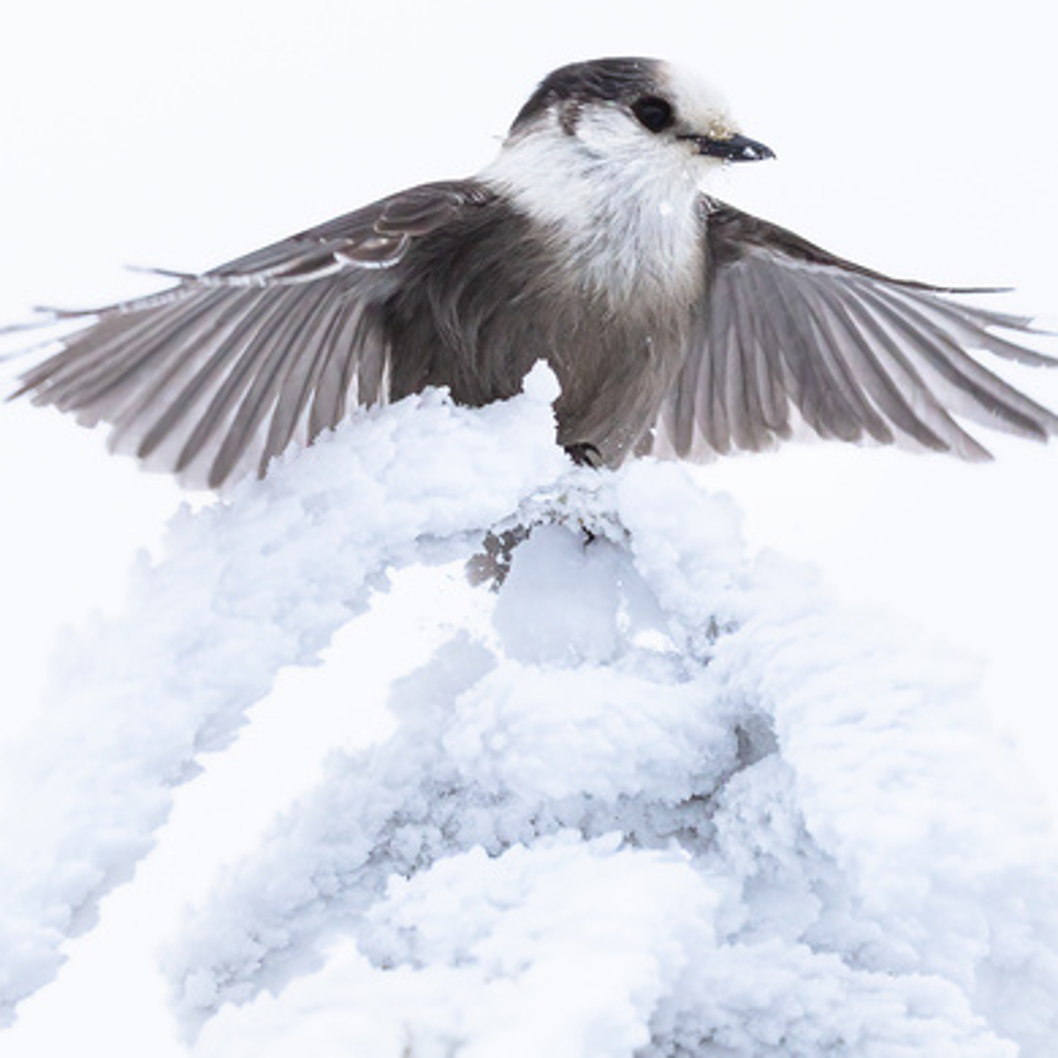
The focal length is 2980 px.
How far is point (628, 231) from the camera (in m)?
1.139
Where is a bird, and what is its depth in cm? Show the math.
Position in the image: (549, 294)
Edge pixels: (44, 318), (1037, 326)
Span in the image = sqrt((1037 - 44)^2 + (326 - 318)^2) = 993 px
Physical span ≈ 37.0 cm
Distance from the camera = focal length * physical span / span in the image = 2980 * 37.0 / 993 = 111.0 cm
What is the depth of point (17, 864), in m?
0.784
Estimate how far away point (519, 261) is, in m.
1.109
